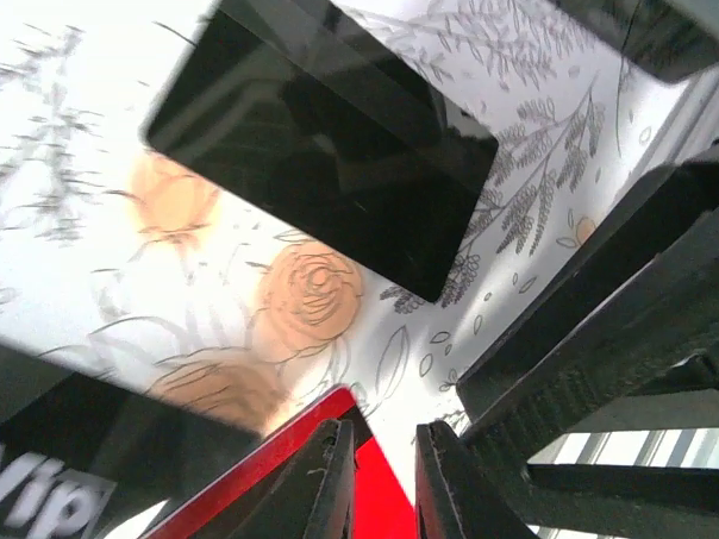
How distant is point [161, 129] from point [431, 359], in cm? Approximately 9.1 cm.
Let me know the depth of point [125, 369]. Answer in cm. 10.7 cm, roughly.
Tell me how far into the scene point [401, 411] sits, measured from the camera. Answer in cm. It's 14.2 cm away.
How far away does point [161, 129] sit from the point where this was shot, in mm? Point [161, 129] sits about 109 mm away.
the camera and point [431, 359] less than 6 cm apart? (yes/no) no
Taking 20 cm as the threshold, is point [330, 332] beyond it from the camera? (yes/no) no
